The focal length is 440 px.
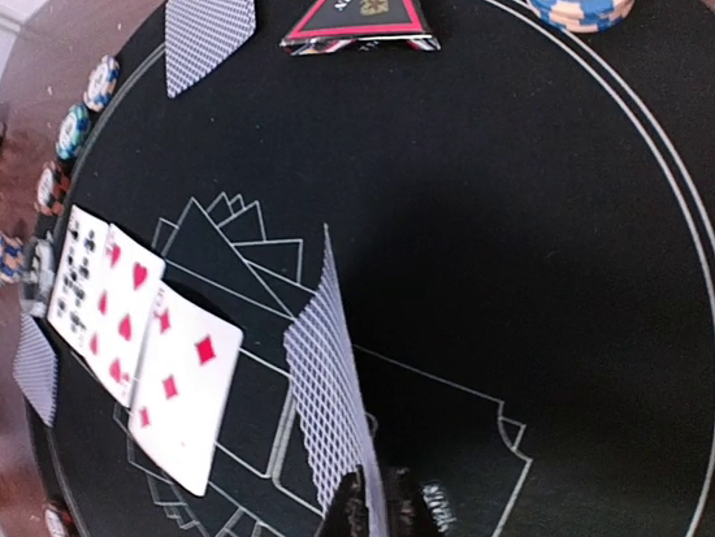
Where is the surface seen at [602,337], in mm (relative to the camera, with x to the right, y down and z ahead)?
(67, 19, 108)

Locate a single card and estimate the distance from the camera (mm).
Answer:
[333, 394], 146 mm

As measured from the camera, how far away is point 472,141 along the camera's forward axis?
132 mm

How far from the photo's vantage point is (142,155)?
222 millimetres

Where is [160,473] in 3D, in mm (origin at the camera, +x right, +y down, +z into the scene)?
(-99, 103, 191)

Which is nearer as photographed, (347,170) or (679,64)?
(679,64)

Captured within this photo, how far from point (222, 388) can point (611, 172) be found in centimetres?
16.2

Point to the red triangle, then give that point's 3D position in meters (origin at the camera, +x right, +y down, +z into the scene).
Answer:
(362, 8), at (0.001, -0.098, 0.147)

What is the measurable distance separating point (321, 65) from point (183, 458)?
183mm

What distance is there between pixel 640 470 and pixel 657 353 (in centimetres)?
3.4

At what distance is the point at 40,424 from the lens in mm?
271

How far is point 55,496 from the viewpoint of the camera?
258 mm

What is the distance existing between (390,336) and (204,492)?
0.12 metres

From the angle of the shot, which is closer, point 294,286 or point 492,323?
point 492,323

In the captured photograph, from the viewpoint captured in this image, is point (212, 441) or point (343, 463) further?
point (212, 441)

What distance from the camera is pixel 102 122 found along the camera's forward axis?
0.26 meters

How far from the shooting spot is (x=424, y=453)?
0.13 m

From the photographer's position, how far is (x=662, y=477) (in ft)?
0.31

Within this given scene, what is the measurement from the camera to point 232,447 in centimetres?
16.8
